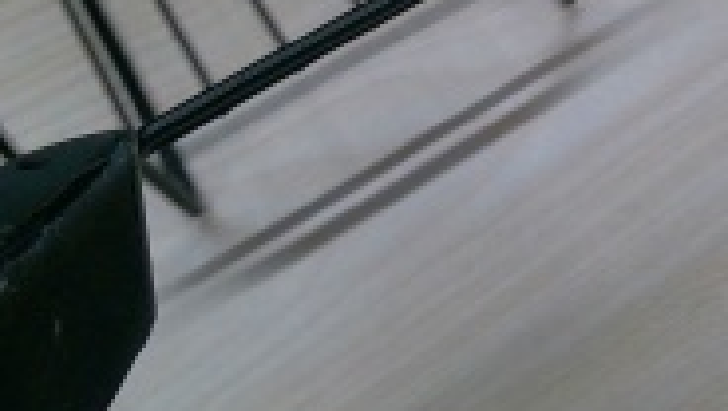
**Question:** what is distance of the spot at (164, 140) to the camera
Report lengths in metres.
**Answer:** 0.177 metres.

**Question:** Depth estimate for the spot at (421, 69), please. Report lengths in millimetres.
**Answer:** 216 millimetres.

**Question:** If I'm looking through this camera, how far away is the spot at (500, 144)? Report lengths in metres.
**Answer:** 0.206 metres.

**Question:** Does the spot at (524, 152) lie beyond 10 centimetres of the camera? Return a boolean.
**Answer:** True

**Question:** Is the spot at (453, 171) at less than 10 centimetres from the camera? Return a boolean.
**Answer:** False

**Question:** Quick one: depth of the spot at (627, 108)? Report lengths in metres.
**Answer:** 0.204 metres.

